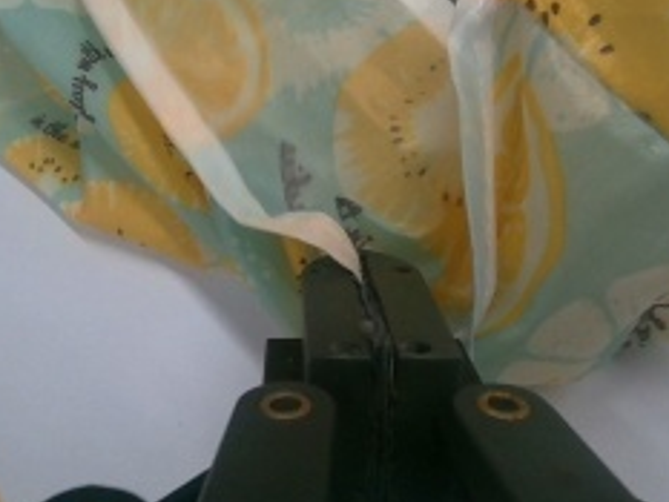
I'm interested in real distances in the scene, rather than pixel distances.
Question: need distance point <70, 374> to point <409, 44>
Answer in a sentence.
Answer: Between point <70, 374> and point <409, 44>, the distance is 104 millimeters.

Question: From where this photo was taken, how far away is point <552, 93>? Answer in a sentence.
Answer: Point <552, 93> has a depth from the camera of 110 millimeters.

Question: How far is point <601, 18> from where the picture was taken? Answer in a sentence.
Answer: Point <601, 18> has a depth from the camera of 105 millimeters.

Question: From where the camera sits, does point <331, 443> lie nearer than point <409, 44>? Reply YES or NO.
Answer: YES.

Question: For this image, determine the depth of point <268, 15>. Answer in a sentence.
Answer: From the lens, point <268, 15> is about 134 millimeters away.

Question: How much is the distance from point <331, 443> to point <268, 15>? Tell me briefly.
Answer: Straight-line distance, point <331, 443> to point <268, 15>: 99 millimeters.

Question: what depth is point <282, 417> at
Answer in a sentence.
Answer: Along the camera's viewing axis, point <282, 417> is 69 millimeters out.

